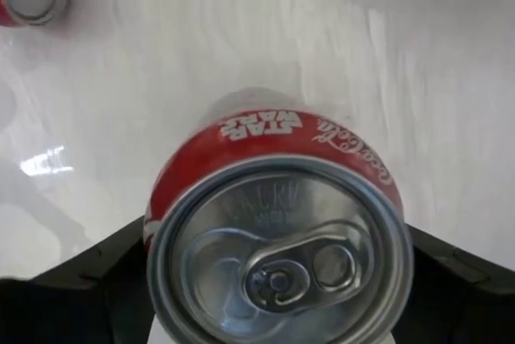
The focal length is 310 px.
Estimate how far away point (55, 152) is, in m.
0.24
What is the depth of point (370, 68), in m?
0.20
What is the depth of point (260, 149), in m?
0.07
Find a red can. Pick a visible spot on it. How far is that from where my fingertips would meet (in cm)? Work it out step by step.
Where the fingertips would meet: pixel (269, 224), depth ~ 10.9 cm
Red can: pixel (278, 191), depth ~ 7.0 cm
Ahead = object depth - fingertip depth = 7.0 - 10.9 = -3.9 cm
Right of the fingertips ~ -0.2 cm
Down from the fingertips ~ -1.4 cm
Distance = sqrt(ahead**2 + right**2 + down**2) = sqrt((-3.9)**2 + (-0.2)**2 + (-1.4)**2) = 4.1 cm
